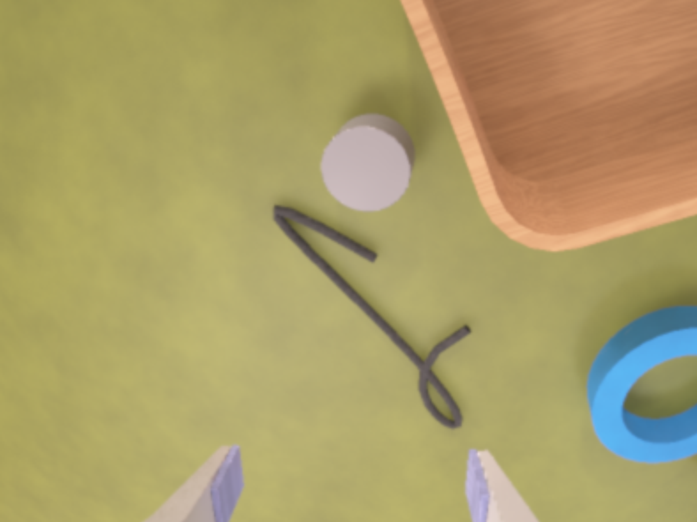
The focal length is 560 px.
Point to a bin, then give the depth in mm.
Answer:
(625, 41), 236 mm

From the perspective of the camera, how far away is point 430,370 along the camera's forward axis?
0.35 metres

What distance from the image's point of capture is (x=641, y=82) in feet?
0.80

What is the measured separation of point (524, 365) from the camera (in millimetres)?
340

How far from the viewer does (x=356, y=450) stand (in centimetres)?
40.5

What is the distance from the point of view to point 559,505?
398 mm

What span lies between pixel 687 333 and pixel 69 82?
0.40 meters

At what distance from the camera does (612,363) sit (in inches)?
11.89

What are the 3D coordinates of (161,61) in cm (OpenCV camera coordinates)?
(-10.4, -11.2, 28.9)

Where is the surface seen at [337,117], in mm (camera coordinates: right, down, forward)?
(-6, -75, 288)

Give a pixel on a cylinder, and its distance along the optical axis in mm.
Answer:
[368,163], 269 mm

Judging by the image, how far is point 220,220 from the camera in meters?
0.33

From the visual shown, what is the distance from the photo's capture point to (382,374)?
0.36 m
